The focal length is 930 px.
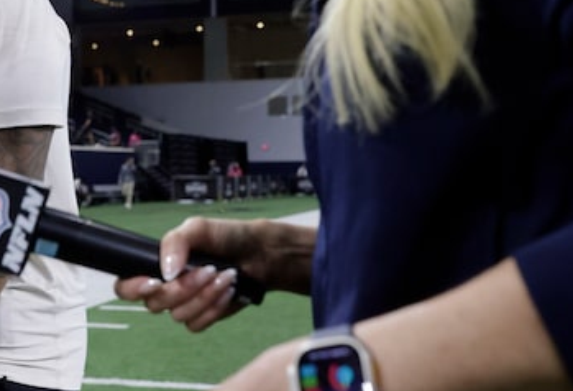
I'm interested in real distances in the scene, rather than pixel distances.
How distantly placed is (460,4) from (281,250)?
54 cm

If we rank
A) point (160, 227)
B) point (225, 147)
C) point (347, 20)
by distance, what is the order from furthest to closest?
point (225, 147) → point (160, 227) → point (347, 20)

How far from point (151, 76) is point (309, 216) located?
2510cm

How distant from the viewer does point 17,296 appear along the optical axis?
76.9 inches

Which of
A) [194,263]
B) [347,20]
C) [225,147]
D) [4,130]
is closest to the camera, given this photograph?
[347,20]

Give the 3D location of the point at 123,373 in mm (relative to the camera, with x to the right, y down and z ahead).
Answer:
(-971, 1060, 5538)

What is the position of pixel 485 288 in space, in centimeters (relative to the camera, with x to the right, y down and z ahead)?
(15, 7, 73)

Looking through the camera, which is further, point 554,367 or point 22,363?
point 22,363

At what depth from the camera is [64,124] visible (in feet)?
6.63

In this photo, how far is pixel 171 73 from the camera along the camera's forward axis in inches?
1604

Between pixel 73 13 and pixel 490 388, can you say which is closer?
pixel 490 388

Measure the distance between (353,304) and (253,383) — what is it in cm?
16

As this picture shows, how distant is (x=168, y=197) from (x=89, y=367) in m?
23.6

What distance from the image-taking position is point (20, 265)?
3.21 feet

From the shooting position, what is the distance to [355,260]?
909 mm

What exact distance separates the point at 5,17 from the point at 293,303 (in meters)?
6.69

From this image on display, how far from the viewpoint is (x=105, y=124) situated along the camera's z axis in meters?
33.5

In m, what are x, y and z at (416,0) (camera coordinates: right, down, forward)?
(0.11, -0.17, 0.80)

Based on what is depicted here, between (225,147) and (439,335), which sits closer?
(439,335)

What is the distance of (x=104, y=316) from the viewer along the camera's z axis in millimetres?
7349

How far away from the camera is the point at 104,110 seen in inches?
1348

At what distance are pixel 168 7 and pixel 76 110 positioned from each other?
5.43m

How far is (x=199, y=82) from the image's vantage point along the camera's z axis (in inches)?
1404
